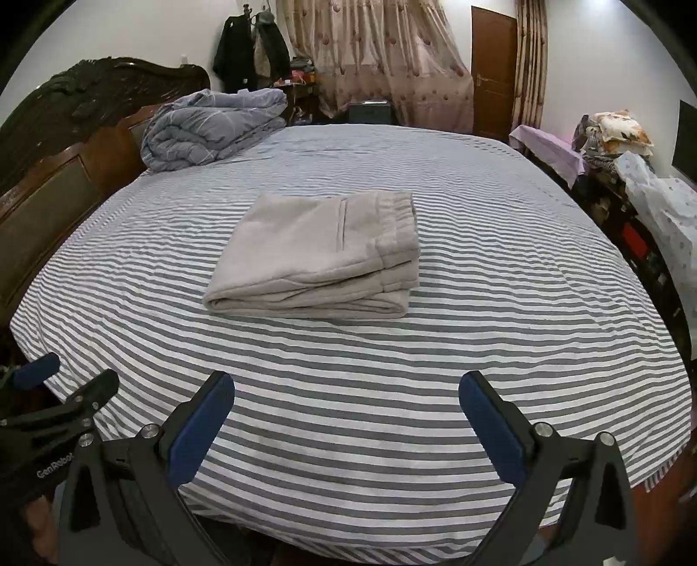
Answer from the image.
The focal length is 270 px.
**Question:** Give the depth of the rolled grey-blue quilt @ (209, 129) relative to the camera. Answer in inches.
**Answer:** 31.2 inches

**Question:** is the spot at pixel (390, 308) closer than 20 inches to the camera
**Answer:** Yes

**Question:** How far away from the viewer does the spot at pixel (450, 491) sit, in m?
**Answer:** 0.186 metres

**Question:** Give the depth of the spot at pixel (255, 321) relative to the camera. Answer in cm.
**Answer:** 33.1 centimetres

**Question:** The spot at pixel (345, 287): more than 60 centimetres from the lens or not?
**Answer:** No

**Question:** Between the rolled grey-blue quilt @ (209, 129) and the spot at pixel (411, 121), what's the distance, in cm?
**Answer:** 284.1 centimetres

